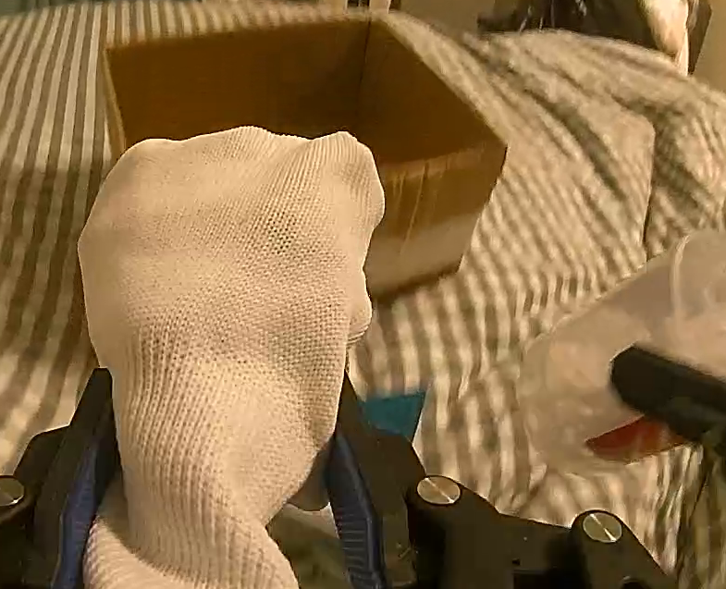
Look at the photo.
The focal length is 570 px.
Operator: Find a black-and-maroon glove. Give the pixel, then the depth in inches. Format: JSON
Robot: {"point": null, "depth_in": null}
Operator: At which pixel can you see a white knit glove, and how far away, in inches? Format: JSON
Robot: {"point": [230, 329], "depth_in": 3}
